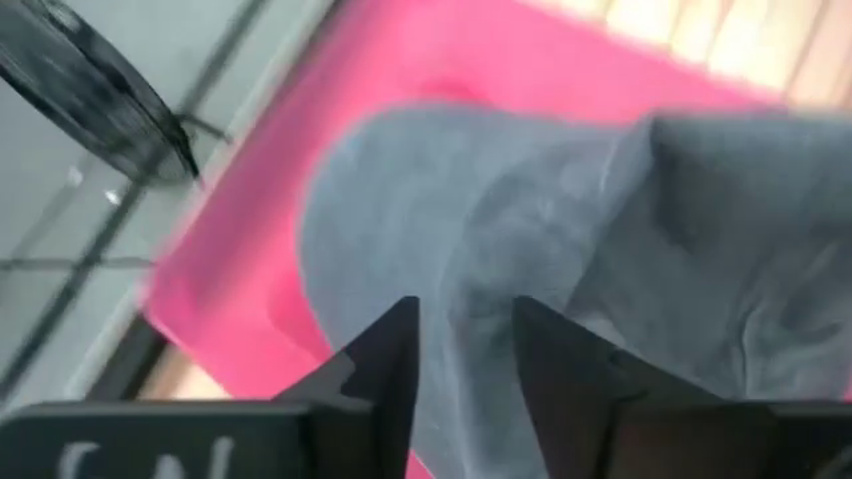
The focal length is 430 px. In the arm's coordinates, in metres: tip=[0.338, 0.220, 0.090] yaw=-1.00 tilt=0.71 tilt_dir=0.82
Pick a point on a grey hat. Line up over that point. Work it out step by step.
Grey hat: at (465, 288)
Spot straight below the gripper: (469, 318)
Offset right in the picture ≈ 0.000 m
Offset up in the picture ≈ 0.007 m
Picture right, in the arm's axes = (cos(yaw), sin(yaw)) = (cos(-1.00), sin(-1.00)) = (0.540, -0.841)
Picture up, in the arm's axes = (-sin(yaw), cos(yaw)) = (0.841, 0.540)
Move = offset right · picture right + offset up · picture up = 0.000 · (0.540, -0.841) + 0.007 · (0.841, 0.540) = (0.006, 0.004) m
Target = tip + move = (0.338, 0.220) + (0.006, 0.004) = (0.344, 0.224) m
Length of the move = √(0.006² + 0.004²) = 0.007 m
Lined up before moving (within 0.02 m)? 0.007 < 0.02, so yes
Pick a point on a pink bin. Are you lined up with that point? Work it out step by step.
Pink bin: at (266, 306)
Spot straight below the gripper: (469, 318)
Offset right in the picture ≈ -0.115 m
Offset up in the picture ≈ 0.024 m
Picture right, in the arm's axes = (cos(yaw), sin(yaw)) = (cos(-1.00), sin(-1.00)) = (0.540, -0.841)
Picture up, in the arm's axes = (-sin(yaw), cos(yaw)) = (0.841, 0.540)
Move = offset right · picture right + offset up · picture up = -0.115 · (0.540, -0.841) + 0.024 · (0.841, 0.540) = (-0.042, 0.110) m
Target = tip + move = (0.338, 0.220) + (-0.042, 0.110) = (0.296, 0.330) m
Length of the move = √((-0.042)² + 0.110²) = 0.118 m
Lined up (within 0.02 m)? 0.118 ≥ 0.02, so no
